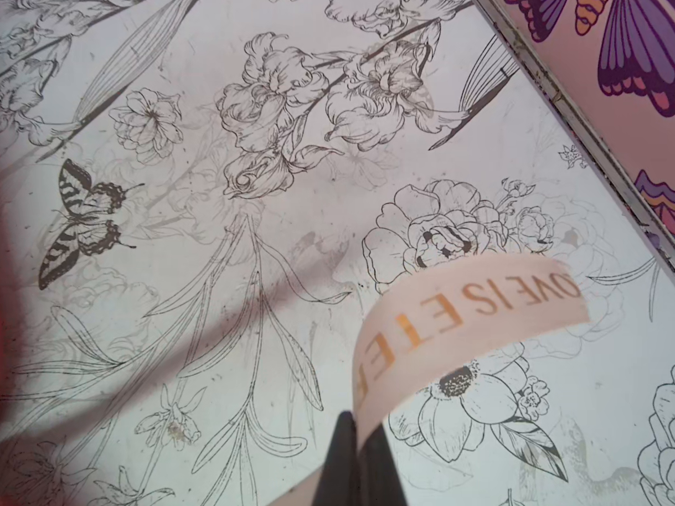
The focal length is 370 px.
(1) Out of point (x=360, y=434) and point (x=113, y=182), which one is the farther away?
Solution: point (x=113, y=182)
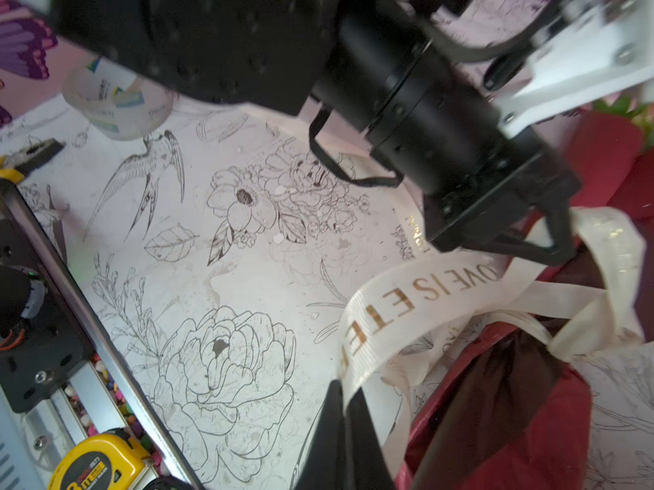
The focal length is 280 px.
(2) Out of point (x=240, y=79) and point (x=100, y=289), which one is the farther away?
Solution: point (x=100, y=289)
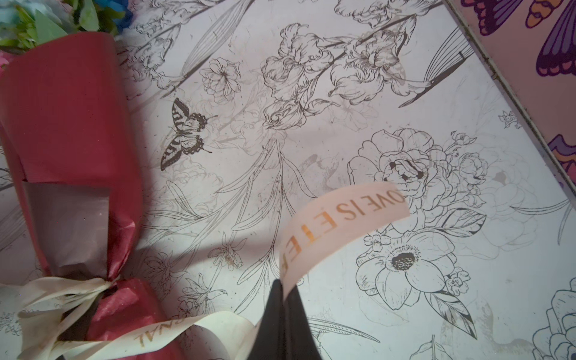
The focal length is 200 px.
(3) Out of point (x=88, y=312) and point (x=190, y=332), which one is the farther away?
Solution: point (x=190, y=332)
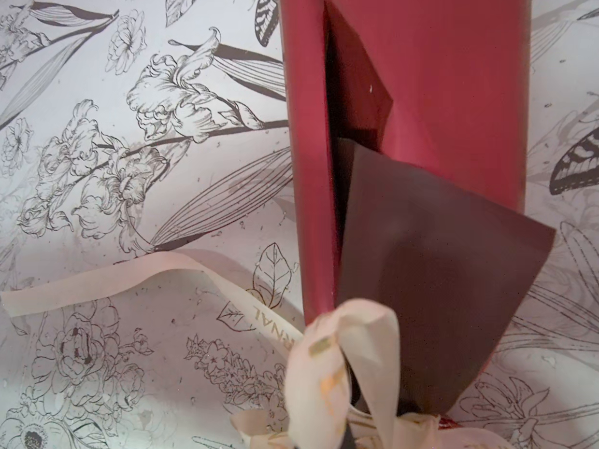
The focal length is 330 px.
(4) Out of point (x=274, y=236) and point (x=6, y=282), which one is the farther away?
Solution: point (x=6, y=282)
